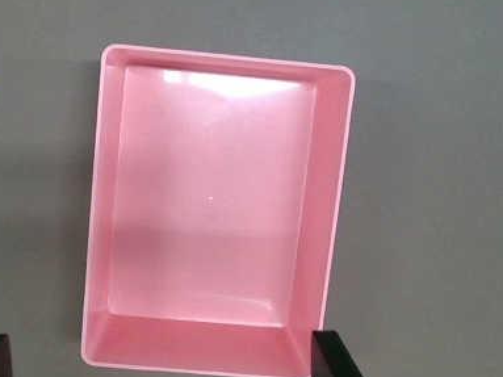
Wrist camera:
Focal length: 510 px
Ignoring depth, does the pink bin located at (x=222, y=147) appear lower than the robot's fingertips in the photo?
No.
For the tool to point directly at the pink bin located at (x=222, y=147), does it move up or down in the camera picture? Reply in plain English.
Go up to aim at the pink bin.
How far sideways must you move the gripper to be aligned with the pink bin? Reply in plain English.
0.047 m to the right.
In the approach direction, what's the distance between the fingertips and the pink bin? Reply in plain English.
The pink bin is 0.427 m ahead.
